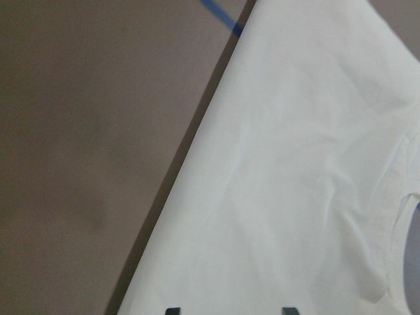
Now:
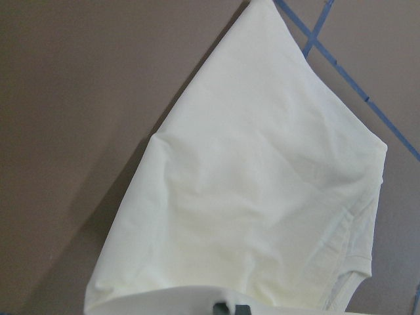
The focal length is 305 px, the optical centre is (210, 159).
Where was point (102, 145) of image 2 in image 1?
out of view
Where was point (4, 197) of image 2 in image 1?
out of view
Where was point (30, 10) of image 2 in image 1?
out of view
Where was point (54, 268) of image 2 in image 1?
out of view
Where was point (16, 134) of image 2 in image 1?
out of view
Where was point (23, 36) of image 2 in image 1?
out of view
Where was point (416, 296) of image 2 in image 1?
out of view
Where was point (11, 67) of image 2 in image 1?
out of view
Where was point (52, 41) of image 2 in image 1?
out of view
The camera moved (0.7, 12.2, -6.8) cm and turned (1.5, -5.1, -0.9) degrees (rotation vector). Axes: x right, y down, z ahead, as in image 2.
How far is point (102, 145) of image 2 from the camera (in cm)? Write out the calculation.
Same point in image 1: out of view, so can't triangulate
Depth ≈ 26.5 cm
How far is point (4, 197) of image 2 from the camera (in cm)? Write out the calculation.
Same point in image 1: out of view, so can't triangulate
Depth ≈ 23.1 cm
